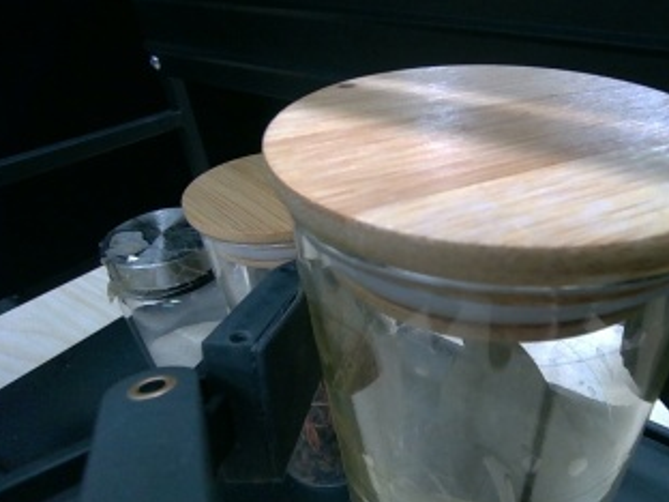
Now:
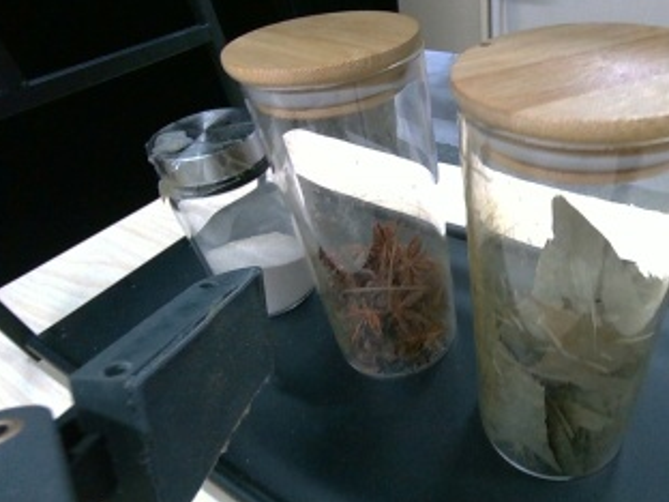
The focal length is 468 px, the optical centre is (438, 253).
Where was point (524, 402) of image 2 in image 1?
out of view
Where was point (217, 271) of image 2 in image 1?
[159, 365]
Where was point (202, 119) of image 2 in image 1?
[161, 218]
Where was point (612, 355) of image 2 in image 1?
out of view
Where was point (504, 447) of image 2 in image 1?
out of view
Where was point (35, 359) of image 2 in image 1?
out of view
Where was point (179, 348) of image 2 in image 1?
on the gripper
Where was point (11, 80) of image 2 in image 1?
out of view
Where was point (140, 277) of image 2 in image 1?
[77, 355]
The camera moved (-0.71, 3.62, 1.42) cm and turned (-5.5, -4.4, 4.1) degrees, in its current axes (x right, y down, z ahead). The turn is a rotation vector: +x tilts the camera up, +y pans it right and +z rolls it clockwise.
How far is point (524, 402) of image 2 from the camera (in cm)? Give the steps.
Match in image 1: out of view, so can't triangulate
Depth ≈ 16.7 cm
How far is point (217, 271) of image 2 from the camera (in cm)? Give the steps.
Match in image 1: (159, 365)
Lens distortion: small
With the camera's turn undone = (159, 365) rotated by (5.5, 4.4, -4.1) degrees = (217, 332)
Shift in y = 332 − 271 = 61 px
Pixels from centre = 332 − 253 = 79 px
Depth = (focal length × move down − pixels from centre × move ahead) / shift = (468 × 3.62 − 79 × 1.42) / 61 = (1694.16 − 112.18) / 61 = 1581.98 / 61 = 25.9 cm
